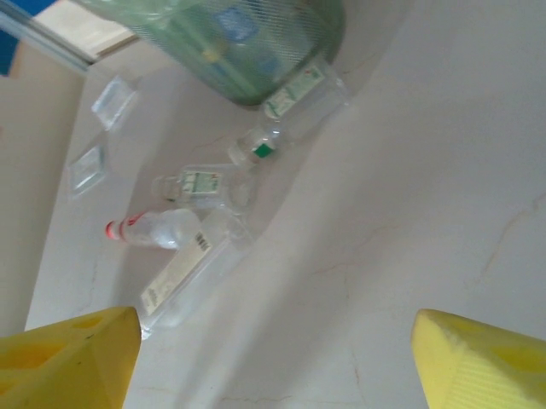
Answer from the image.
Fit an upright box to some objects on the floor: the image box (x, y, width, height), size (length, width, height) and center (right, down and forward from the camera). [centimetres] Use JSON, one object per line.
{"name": "clear plastic bottle", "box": [228, 58, 121, 111], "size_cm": [15.9, 3.8, 5.9], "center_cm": [1.7, -10.2, 41.9]}
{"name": "clear plastic container", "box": [152, 164, 103, 50], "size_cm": [15.7, 5.4, 6.1], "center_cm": [-10.1, -1.6, 46.2]}

